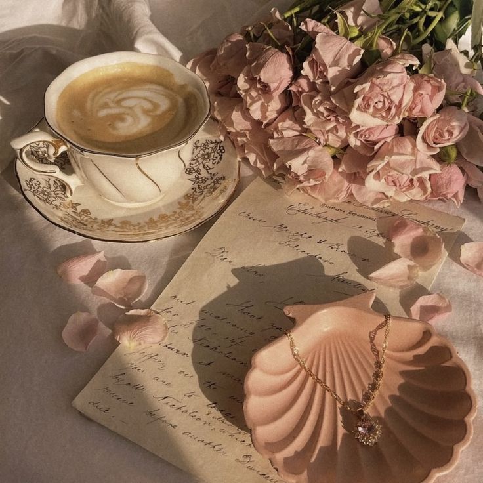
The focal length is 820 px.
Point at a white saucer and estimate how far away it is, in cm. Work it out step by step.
Location: (143, 220)
Edges: (39, 210), (237, 181)
Apparent size = sqrt((237 - 39)^2 + (210 - 181)^2) = 200 px
Real size: about 13.1 cm
Distance = focal length * real size / apparent size = 820 * 13.1 / 200 = 53.7 cm
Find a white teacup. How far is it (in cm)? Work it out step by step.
Location: (117, 164)
Edges: (23, 162), (208, 113)
Apparent size = sqrt((208 - 23)^2 + (162 - 113)^2) = 191 px
Real size: about 11.9 cm
Distance = focal length * real size / apparent size = 820 * 11.9 / 191 = 51.1 cm
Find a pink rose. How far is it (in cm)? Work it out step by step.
Location: (265, 81)
Edges: (264, 125), (266, 45)
Apparent size = sqrt((266 - 264)^2 + (125 - 45)^2) = 80 px
Real size: about 4.8 cm
Distance = focal length * real size / apparent size = 820 * 4.8 / 80 = 49.2 cm
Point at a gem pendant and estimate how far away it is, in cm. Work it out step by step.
Location: (367, 430)
Edges: (361, 413), (372, 445)
Apparent size = sqrt((372 - 361)^2 + (445 - 413)^2) = 34 px
Real size: about 1.7 cm
Distance = focal length * real size / apparent size = 820 * 1.7 / 34 = 41.0 cm
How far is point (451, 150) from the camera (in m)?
0.497
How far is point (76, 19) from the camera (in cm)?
64.4
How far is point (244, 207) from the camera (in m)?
0.538
